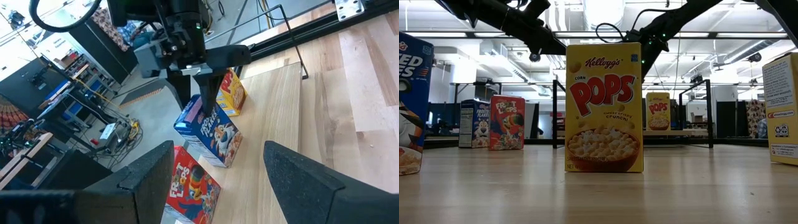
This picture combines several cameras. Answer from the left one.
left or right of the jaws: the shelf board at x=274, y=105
right
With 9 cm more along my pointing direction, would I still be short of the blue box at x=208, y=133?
yep
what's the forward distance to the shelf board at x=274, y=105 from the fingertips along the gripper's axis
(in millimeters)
282 mm
